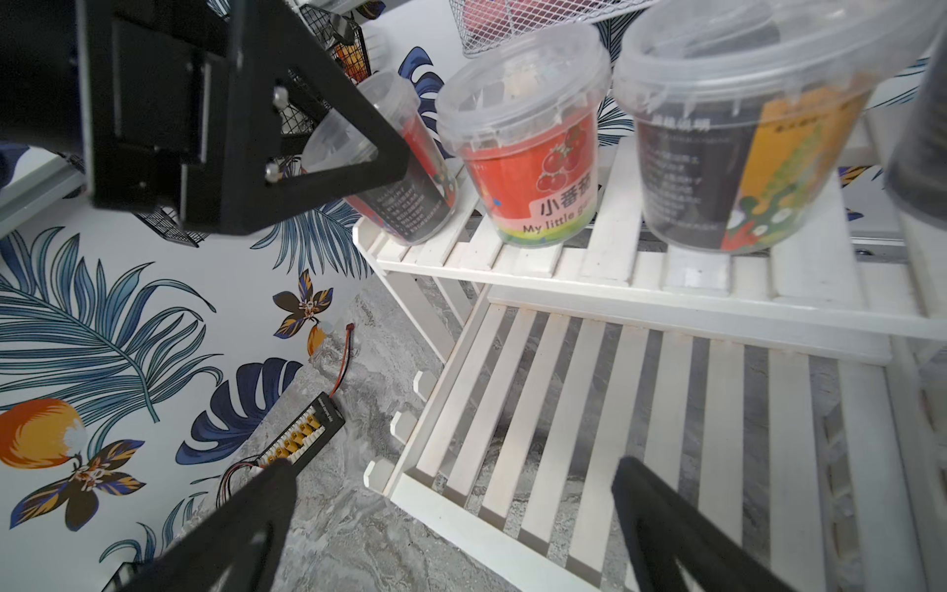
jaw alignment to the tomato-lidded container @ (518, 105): Right 2.0 centimeters, up 9.0 centimeters
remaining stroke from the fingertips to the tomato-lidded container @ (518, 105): 6.9 centimeters
